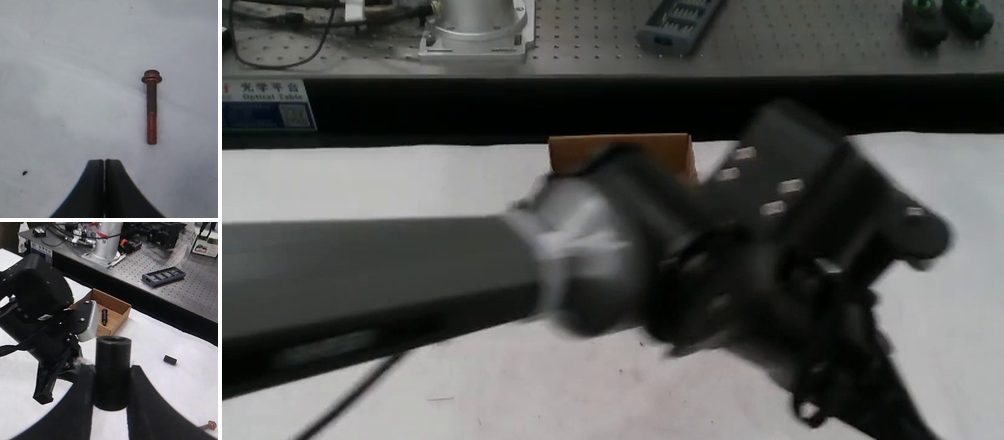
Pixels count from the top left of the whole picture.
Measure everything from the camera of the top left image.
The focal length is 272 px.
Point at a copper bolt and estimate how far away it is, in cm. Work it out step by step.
Position in the image: (151, 108)
Opposite edges: (152, 70), (152, 144)
Size in the image = 144 - 70 = 74 px
Actual size ≈ 7.8 cm
Depth = focal length * actual size / size in the image = 272 * 7.8 / 74 = 28.7 cm
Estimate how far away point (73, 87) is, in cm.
28.9
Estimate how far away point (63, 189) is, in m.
0.250
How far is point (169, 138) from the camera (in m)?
0.276
